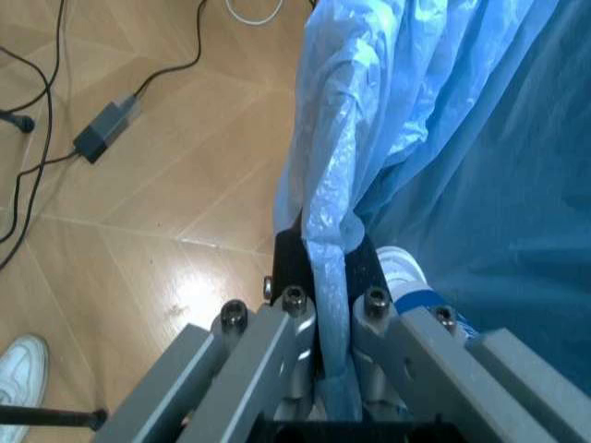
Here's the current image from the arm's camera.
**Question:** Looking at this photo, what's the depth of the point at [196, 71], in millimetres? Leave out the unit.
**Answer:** 875

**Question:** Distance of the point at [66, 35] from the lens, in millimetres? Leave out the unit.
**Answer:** 826

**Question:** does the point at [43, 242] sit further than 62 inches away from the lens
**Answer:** no

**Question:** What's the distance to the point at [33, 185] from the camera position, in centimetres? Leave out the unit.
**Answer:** 72.6

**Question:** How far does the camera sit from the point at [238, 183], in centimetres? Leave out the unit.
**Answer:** 82.1

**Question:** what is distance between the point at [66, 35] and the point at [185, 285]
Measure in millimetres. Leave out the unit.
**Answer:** 630

